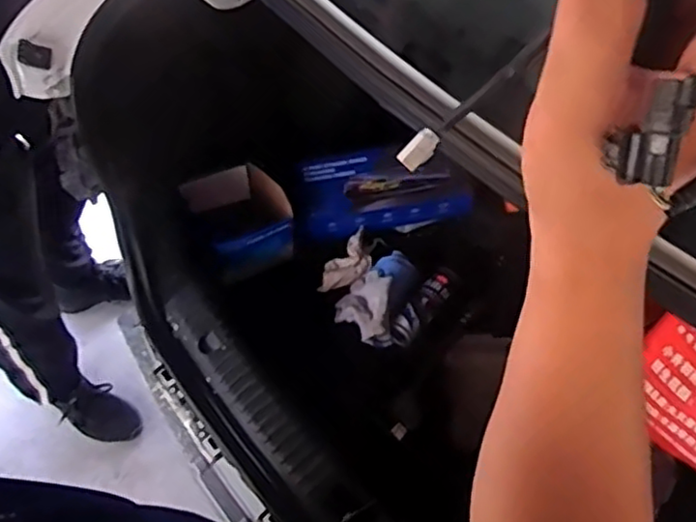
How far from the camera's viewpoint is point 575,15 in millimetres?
217

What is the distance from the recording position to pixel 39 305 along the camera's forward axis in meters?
1.302

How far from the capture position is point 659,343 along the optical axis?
992mm

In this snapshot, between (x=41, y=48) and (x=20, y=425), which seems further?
(x=20, y=425)

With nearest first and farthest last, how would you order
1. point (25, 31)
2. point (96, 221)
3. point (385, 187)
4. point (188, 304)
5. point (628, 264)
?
point (628, 264), point (25, 31), point (188, 304), point (385, 187), point (96, 221)

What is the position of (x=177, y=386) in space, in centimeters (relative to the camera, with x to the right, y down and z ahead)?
(-26.3, 19.3, 101.1)

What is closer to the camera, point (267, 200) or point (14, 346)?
point (267, 200)

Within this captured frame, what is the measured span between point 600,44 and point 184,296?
907 mm

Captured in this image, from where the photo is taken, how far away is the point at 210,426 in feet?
3.201

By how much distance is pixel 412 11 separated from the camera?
3.331ft

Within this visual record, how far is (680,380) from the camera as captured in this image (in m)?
0.965

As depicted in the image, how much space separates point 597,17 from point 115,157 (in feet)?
2.863

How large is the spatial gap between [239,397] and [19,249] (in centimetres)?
47.9

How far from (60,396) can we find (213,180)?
2.552 feet

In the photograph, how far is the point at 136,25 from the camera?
87.4 centimetres

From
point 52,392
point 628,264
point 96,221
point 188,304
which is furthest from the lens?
point 96,221

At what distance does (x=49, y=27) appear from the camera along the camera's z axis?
0.867 metres

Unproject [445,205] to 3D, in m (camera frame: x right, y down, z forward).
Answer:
(0.184, -0.105, 1.244)

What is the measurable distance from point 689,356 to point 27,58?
99.8 centimetres

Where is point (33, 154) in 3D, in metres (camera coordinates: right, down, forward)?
(-0.510, -0.173, 1.064)

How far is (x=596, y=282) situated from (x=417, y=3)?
0.829 metres

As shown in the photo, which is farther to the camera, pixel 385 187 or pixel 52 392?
pixel 52 392

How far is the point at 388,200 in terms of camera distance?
123.3 centimetres
